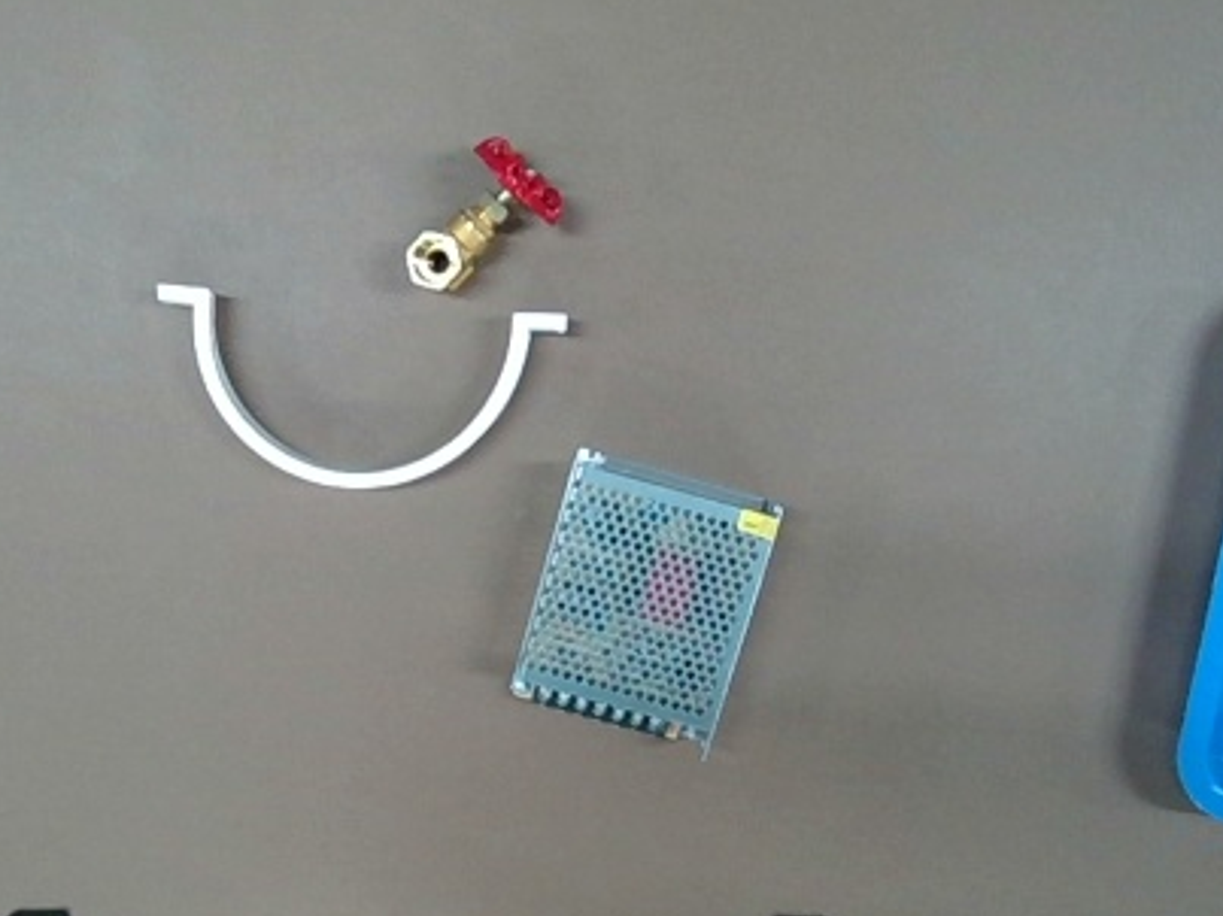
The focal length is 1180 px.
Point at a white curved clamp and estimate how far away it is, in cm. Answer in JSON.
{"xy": [192, 295], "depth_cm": 56.5}
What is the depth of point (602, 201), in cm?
57.4
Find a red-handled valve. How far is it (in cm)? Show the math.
Position in the image: (441, 256)
Edge pixels: (418, 283), (532, 170)
Span in the image = √((532 - 418)² + (283 - 170)²) = 161 px
Real span ≈ 7.4 cm
Depth = focal length × real span / span in the image = 1180 × 7.4 / 161 = 54.2 cm
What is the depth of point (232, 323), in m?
0.588
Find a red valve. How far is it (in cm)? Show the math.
Position in the image: (523, 180)
Edge pixels: (483, 141), (558, 216)
Span in the image = √((558 - 483)² + (216 - 141)²) = 106 px
Real span ≈ 4.8 cm
Depth = focal length × real span / span in the image = 1180 × 4.8 / 106 = 53.4 cm
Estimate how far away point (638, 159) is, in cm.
57.1
